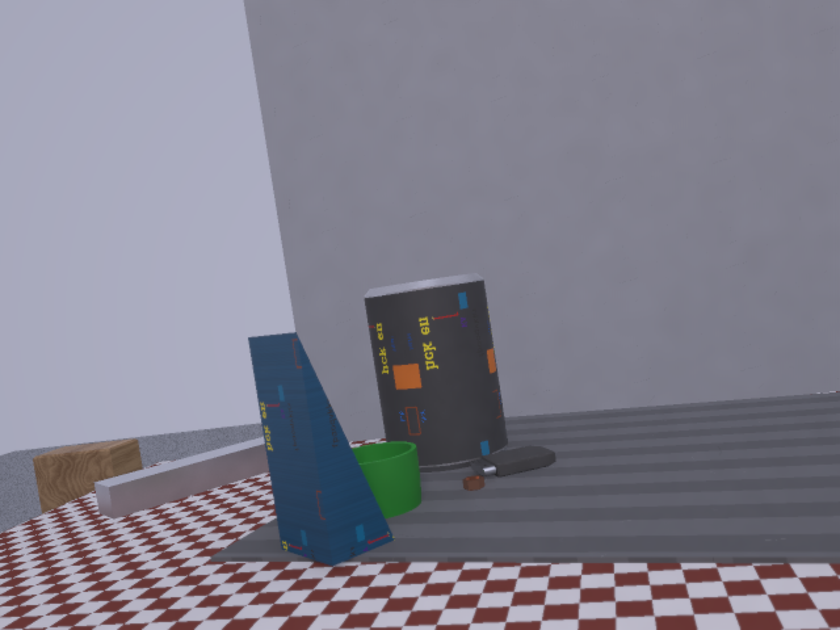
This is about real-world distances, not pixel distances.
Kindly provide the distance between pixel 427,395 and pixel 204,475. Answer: 16.4 cm
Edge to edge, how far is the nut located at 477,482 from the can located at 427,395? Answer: 3.6 cm
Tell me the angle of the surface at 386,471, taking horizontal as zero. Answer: 89 degrees
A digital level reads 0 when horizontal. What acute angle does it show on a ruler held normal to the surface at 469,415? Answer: 0 degrees
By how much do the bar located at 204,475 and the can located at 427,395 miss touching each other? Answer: 8.5 cm
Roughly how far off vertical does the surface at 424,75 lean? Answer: 0 degrees
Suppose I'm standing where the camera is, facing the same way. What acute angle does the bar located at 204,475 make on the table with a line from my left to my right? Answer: 41 degrees
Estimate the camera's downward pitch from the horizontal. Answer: 2 degrees
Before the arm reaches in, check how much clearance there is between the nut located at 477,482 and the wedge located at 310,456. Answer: 6.6 cm
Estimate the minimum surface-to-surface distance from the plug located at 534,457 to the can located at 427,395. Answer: 0.7 cm
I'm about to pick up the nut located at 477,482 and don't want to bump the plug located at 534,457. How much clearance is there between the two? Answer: 0.9 cm
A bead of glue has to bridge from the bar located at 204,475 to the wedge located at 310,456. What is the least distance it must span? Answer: 16.4 cm
